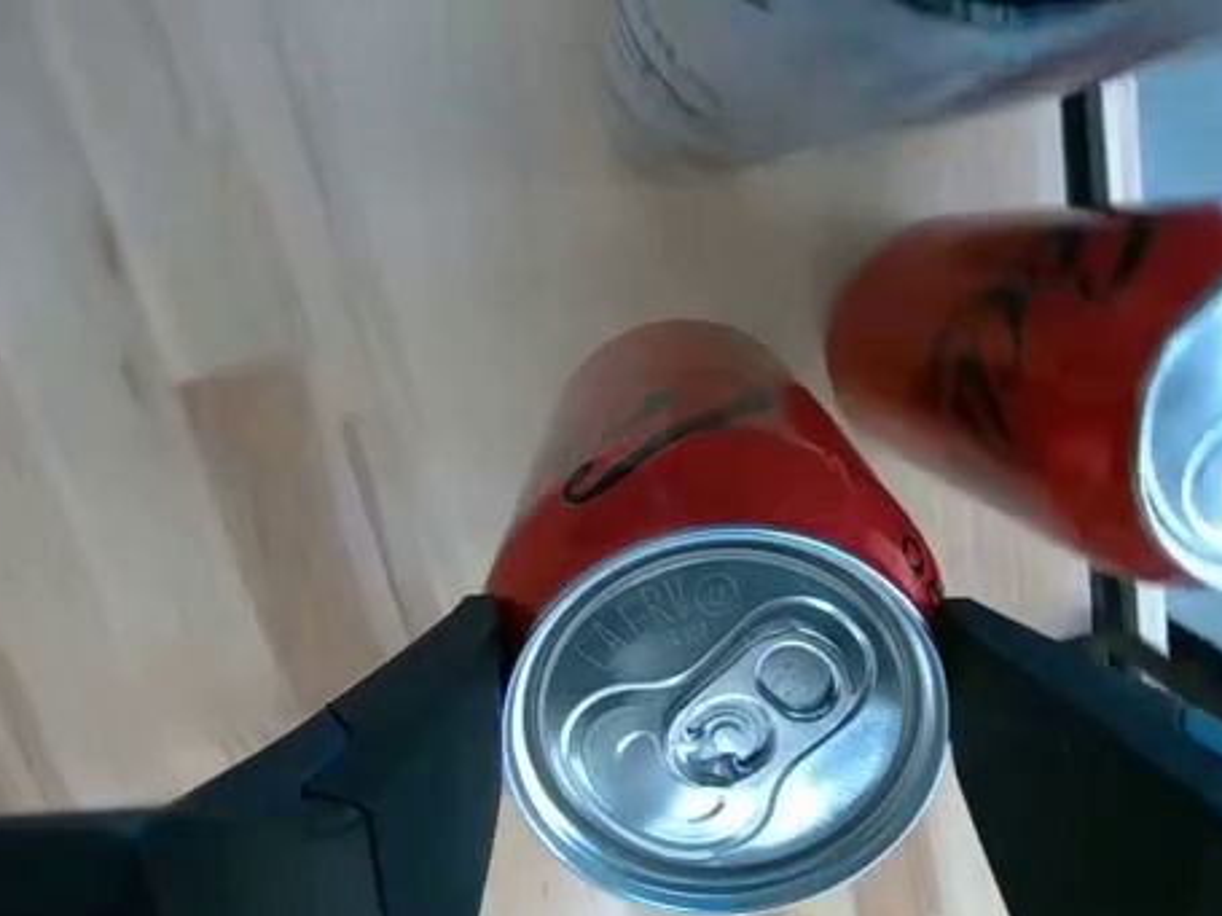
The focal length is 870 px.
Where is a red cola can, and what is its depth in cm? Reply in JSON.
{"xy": [1166, 372], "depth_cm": 12.3}
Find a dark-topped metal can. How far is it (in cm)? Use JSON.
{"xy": [713, 576], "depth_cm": 9.6}
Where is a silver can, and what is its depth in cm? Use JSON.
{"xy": [726, 748], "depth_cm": 10.4}
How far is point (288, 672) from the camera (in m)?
0.293
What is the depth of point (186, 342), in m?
0.263
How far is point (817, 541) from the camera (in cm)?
9.5
